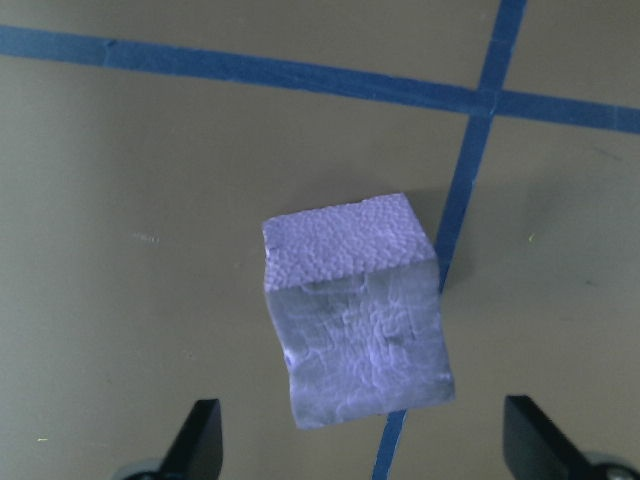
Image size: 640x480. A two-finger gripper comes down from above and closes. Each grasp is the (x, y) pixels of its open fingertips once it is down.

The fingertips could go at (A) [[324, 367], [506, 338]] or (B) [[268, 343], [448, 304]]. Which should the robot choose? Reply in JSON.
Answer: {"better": "B", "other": "finger_hits_object"}

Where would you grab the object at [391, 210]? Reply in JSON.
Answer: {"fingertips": [[258, 318], [452, 280]]}

